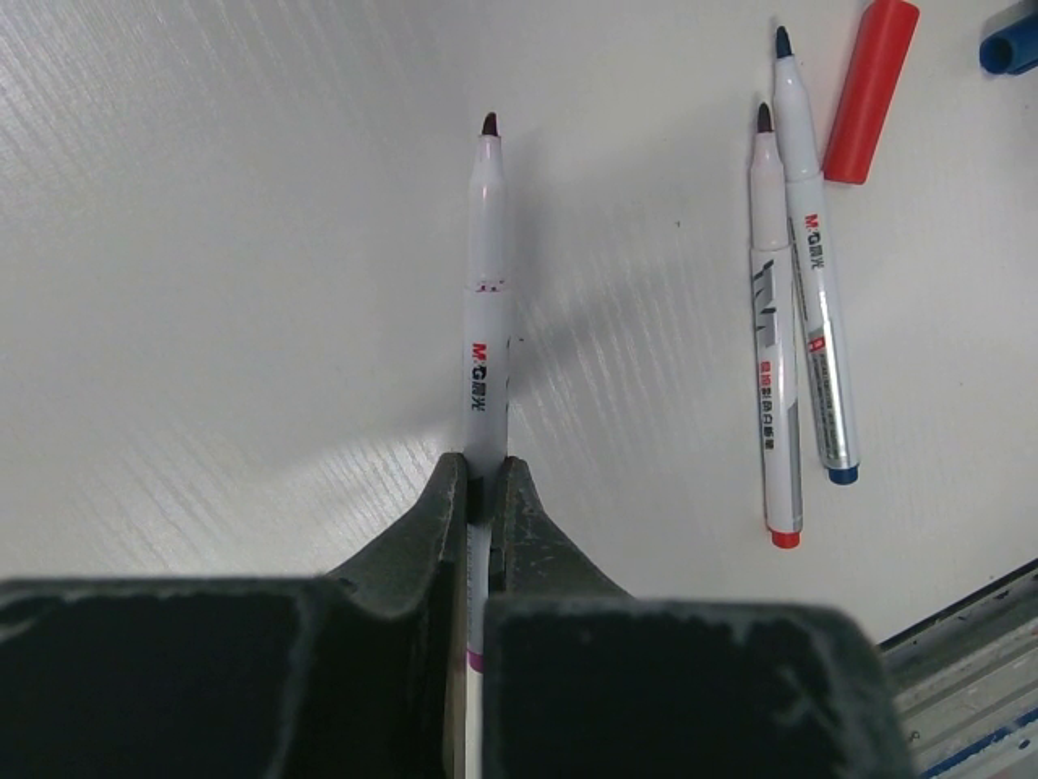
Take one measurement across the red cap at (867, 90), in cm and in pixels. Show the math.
Physical size ≈ 1.2 cm
Edge pixels: (843, 82), (891, 98)
Apparent size = √((891 - 843)² + (98 - 82)²) = 51 px
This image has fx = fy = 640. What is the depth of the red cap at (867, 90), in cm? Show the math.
Depth = focal length · physical size / apparent size = 640 · 1.2 / 51 = 15.1 cm
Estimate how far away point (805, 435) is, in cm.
20.1
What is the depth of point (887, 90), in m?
0.157
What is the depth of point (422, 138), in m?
0.140
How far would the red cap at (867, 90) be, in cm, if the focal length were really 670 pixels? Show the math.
Depth = focal length · physical size / apparent size = 670 · 1.2 / 51 = 15.8 cm
